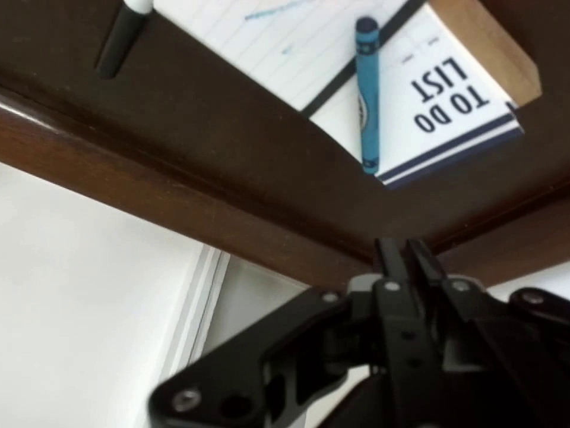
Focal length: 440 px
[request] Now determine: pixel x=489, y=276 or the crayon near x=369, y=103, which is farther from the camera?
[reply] Pixel x=489, y=276.
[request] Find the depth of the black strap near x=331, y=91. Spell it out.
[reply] Eighteen centimetres.
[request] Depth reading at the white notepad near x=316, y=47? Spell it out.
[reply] Sixteen centimetres.
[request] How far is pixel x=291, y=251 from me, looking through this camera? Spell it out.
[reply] Thirty-one centimetres.
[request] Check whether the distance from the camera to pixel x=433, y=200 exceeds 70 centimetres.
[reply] No.
